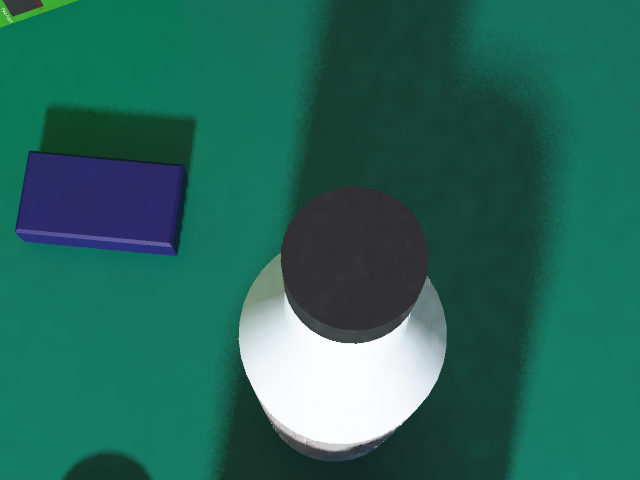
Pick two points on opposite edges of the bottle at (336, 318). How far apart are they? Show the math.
Real size: about 5.8 cm
Edges: (260, 272), (436, 380)
Size in the image = sqrt((436 - 260)^2 + (380 - 272)^2) = 206 px
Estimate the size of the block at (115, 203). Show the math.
Real size: about 6.7 cm
Edges: (21, 195), (182, 210)
Size in the image = sqrt((182 - 21)^2 + (210 - 195)^2) = 162 px
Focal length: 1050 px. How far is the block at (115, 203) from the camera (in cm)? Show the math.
Distance from the camera = focal length * real size / size in the image = 1050 * 6.7 / 162 = 43.4 cm
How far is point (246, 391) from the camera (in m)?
0.43
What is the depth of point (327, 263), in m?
0.21
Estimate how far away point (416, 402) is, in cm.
29.4
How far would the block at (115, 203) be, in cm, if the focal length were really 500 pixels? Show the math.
Distance from the camera = focal length * real size / size in the image = 500 * 6.7 / 162 = 20.7 cm
